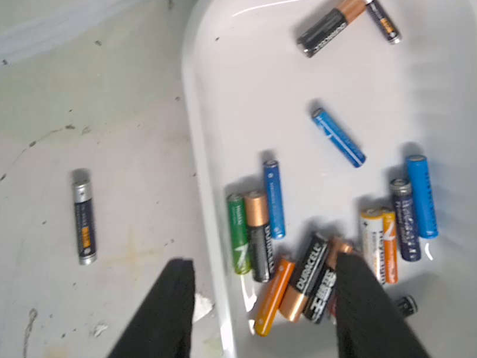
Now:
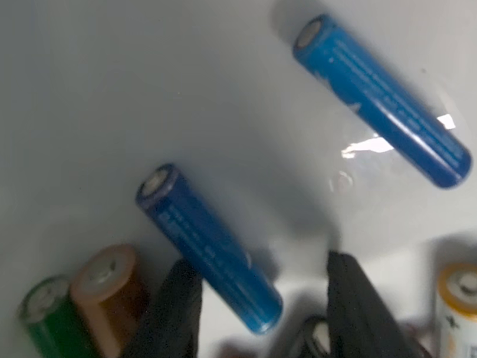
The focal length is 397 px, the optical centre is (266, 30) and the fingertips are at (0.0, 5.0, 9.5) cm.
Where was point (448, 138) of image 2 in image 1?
[357, 149]
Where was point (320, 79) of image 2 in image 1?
[318, 127]
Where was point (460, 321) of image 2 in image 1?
[368, 222]
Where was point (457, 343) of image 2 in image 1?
[368, 232]
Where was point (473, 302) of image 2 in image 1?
[372, 215]
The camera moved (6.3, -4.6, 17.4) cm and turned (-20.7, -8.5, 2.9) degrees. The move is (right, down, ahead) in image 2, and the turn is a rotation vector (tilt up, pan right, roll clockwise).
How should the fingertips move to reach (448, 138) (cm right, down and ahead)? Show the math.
Same point in image 1: (357, 149)
Lens distortion: small, but non-square pixels can throw off triangulation
Depth ≈ 8.2 cm
Right of the camera = (x - centre x) * depth / focal length = (448 - 266) * 8.2 / 397 = 3.8 cm
Down from the camera = (y - centre y) * depth / focal length = (138 - 30) * 8.2 / 397 = 2.2 cm
Offset = (right, down, depth) - fingertips = (3.8, 2.2, 8.2) - (0.0, 5.0, 9.5) = (3.8, -2.8, -1.3) cm
Would closing now pinch that exact spot? no
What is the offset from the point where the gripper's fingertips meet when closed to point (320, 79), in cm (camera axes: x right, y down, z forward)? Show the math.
Same point in image 1: (318, 127)
Lens distortion: small, but non-square pixels can throw off triangulation
Depth ≈ 7.7 cm
Right of the camera = (x - centre x) * depth / focal length = (320 - 266) * 7.7 / 397 = 1.0 cm
Down from the camera = (y - centre y) * depth / focal length = (79 - 30) * 7.7 / 397 = 1.0 cm
Offset = (right, down, depth) - fingertips = (1.0, 1.0, 7.7) - (0.0, 5.0, 9.5) = (1.0, -4.0, -1.8) cm
Would closing now pinch that exact spot? no
